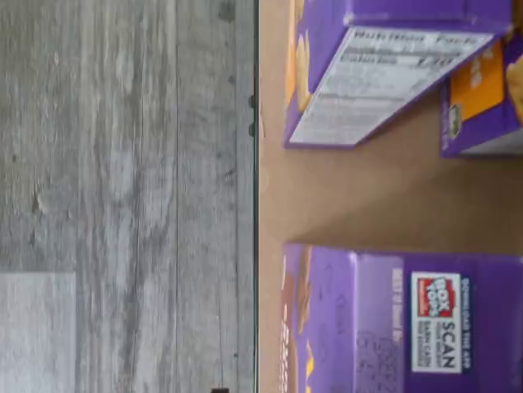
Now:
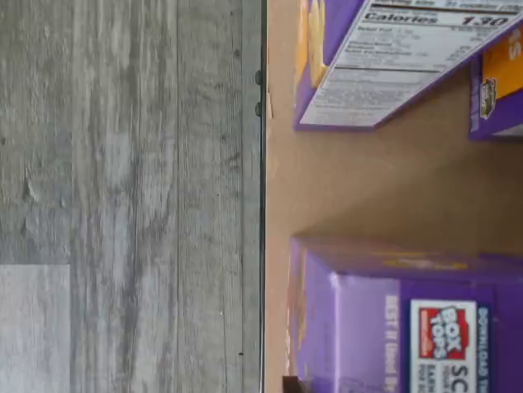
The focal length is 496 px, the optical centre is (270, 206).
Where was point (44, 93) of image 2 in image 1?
[53, 115]
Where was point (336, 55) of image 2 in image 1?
[319, 85]
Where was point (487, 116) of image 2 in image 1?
[455, 136]
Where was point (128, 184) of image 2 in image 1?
[131, 198]
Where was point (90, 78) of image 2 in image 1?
[96, 101]
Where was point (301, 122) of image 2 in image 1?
[290, 140]
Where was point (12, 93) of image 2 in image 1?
[24, 115]
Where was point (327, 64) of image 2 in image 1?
[312, 93]
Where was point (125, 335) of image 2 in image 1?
[127, 339]
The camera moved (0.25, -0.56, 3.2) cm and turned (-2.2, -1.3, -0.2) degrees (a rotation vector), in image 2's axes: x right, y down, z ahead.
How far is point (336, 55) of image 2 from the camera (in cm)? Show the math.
Same point in image 1: (319, 85)
Lens distortion: small
With the camera's turn undone = (319, 85) rotated by (2.2, 1.3, 0.2) degrees = (331, 64)
Disparity in y = 64 − 55 = 9 px, too small to triangulate
Estimated depth ≈ 15.8 cm
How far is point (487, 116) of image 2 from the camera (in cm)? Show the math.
Same point in image 1: (455, 136)
Lens distortion: small
With the camera's turn undone = (455, 136) rotated by (2.2, 1.3, 0.2) degrees = (469, 116)
Disparity in x = 469 − 487 = -18 px
Pixels from centre = 469 − 270 = 199 px
Depth = (focal length × move right − pixels from centre × move ahead) ÷ disparity = (496 × 0.25 − 199 × 3.2) ÷ (-18) = (124 − 636.8) ÷ (-18) = -512.8 ÷ (-18) = 28.5 cm
